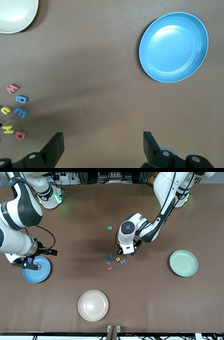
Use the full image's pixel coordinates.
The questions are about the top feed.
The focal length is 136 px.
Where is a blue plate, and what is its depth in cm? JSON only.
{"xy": [174, 47], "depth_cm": 40.2}
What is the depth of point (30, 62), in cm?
41.4
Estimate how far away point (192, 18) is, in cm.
36.2
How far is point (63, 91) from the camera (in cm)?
44.9
